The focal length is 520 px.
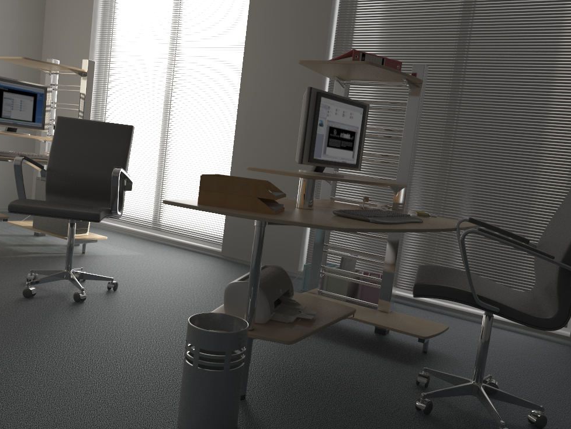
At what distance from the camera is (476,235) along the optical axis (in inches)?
144

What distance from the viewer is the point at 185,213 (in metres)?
4.97

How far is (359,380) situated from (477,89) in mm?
2295

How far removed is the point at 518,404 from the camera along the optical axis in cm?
213

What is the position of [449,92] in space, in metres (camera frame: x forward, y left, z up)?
(3.72, -1.18, 0.87)

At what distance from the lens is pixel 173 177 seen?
5043 millimetres

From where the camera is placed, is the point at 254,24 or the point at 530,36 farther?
the point at 254,24

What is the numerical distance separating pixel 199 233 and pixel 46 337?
2543mm

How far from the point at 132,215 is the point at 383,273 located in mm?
3314

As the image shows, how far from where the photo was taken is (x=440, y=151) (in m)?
3.76

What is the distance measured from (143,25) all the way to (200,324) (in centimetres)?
418

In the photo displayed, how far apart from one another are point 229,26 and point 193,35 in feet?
1.22

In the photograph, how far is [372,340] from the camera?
115 inches

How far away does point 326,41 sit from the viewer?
4116 millimetres

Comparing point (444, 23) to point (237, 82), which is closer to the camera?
point (444, 23)

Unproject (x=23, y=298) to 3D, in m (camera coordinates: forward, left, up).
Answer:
(2.90, 1.46, -0.47)

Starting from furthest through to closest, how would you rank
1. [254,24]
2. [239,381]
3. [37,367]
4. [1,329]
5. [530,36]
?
[254,24] → [530,36] → [1,329] → [37,367] → [239,381]

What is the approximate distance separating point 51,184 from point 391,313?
7.36ft

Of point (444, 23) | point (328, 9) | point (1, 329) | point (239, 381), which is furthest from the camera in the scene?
point (328, 9)

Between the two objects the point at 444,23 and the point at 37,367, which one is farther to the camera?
the point at 444,23

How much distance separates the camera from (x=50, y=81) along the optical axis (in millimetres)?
4503

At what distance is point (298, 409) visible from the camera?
2002mm

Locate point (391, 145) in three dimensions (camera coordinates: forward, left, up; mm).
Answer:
(3944, -805, 525)
